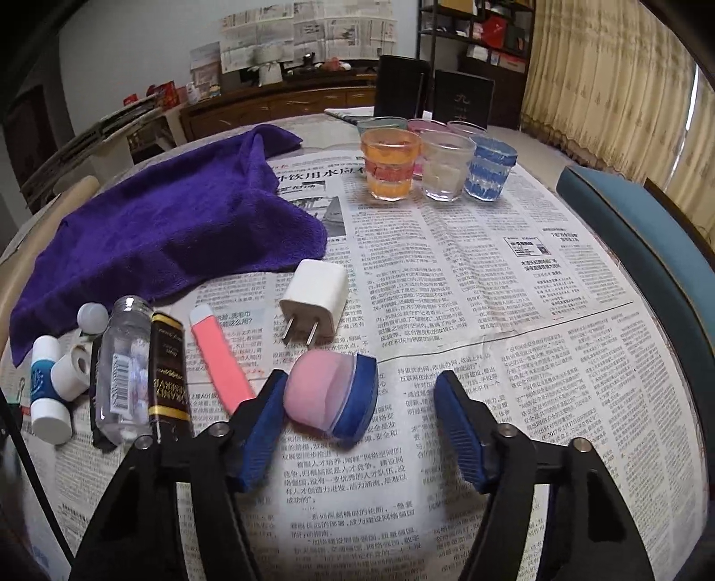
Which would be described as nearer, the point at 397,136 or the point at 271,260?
the point at 271,260

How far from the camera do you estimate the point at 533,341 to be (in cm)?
13.3

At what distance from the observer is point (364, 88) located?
149.1cm

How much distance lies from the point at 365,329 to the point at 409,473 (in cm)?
7.3

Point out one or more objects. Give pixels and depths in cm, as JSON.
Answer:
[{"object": "pink strip", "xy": [221, 360], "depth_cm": 11.6}, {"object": "white charger", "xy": [315, 302], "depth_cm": 11.9}]

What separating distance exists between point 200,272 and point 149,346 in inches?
2.45

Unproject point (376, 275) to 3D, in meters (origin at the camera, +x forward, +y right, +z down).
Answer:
(0.162, 0.008, -0.018)

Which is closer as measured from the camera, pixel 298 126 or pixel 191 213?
pixel 191 213

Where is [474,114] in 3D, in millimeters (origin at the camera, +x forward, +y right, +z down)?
(274, 145, -251)

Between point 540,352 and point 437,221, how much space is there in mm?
120

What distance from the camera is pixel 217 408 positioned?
0.366 ft

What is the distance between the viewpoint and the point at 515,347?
0.13 m

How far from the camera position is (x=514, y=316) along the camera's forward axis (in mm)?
144

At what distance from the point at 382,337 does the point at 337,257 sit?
0.06 m

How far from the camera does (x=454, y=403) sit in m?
0.09

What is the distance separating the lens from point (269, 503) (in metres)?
0.09

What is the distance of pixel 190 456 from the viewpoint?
60mm

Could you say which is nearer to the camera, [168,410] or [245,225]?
[168,410]
